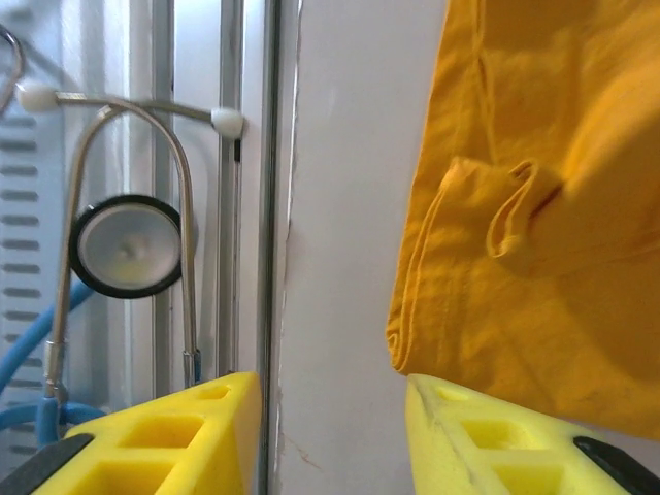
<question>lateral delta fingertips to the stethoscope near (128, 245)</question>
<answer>0.086 m left</answer>
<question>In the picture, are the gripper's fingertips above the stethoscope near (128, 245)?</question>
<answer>no</answer>
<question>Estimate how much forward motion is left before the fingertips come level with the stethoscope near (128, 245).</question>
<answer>0.081 m</answer>
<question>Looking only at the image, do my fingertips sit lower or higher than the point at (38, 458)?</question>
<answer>higher</answer>
